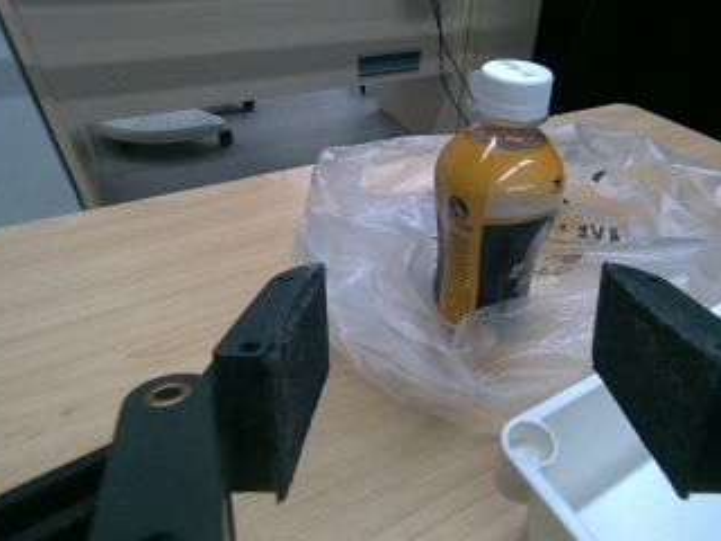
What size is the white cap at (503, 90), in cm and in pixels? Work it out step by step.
True size ≈ 3.0 cm
Edge pixels: (474, 90), (550, 90)
Apparent size = 550 − 474 = 76 px
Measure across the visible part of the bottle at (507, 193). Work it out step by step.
True size ≈ 5.5 cm
Edge pixels: (435, 192), (561, 195)
Apparent size = √((561 − 435)² + (195 − 192)²) = 126 px
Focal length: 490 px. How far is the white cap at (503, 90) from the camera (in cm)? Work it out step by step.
Distance = focal length × true size ÷ apparent size = 490 × 3.0 ÷ 76 = 19.3 cm
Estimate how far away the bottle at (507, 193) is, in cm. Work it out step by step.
Distance = focal length × true size ÷ apparent size = 490 × 5.5 ÷ 126 = 21.4 cm
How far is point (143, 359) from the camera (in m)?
0.285
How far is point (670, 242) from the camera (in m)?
0.218
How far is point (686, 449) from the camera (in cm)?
7.4
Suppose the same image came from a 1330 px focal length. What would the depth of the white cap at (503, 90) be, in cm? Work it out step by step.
Distance = focal length × true size ÷ apparent size = 1330 × 3.0 ÷ 76 = 52.5 cm
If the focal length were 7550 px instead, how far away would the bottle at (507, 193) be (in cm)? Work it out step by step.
Distance = focal length × true size ÷ apparent size = 7550 × 5.5 ÷ 126 = 329.6 cm
